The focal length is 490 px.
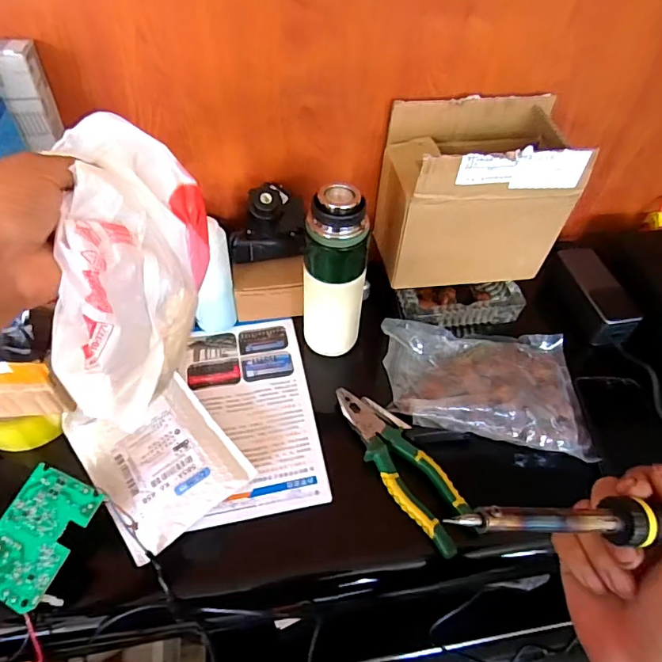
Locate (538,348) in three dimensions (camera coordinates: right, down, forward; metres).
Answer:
(0.252, 0.021, 0.592)

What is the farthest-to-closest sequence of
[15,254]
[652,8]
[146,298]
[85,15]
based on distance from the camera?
[652,8], [85,15], [146,298], [15,254]

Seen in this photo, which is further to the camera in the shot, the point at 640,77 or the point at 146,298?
the point at 640,77

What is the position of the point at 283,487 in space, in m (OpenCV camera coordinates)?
(-0.047, 0.154, 0.480)

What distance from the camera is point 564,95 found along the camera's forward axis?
0.567 metres

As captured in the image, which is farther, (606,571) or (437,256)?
(437,256)

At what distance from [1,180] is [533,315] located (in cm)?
64.5

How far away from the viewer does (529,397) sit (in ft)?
1.668

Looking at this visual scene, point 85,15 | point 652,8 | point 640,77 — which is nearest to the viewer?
point 85,15

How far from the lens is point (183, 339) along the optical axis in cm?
34.8

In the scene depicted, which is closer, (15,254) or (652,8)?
(15,254)

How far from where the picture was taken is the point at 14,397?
44.6 centimetres

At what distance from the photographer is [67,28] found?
0.434 meters

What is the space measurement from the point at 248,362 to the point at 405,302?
20.7 cm

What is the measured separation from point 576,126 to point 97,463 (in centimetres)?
66.8

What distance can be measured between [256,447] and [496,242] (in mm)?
361

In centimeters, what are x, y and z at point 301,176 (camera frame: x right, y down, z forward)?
(-3.6, -18.6, 58.6)

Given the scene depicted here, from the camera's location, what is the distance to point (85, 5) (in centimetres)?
42.4

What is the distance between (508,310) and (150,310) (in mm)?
469

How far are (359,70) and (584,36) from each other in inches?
9.53

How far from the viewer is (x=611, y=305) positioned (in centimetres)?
59.8

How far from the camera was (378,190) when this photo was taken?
23.79 inches

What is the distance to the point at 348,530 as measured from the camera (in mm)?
675
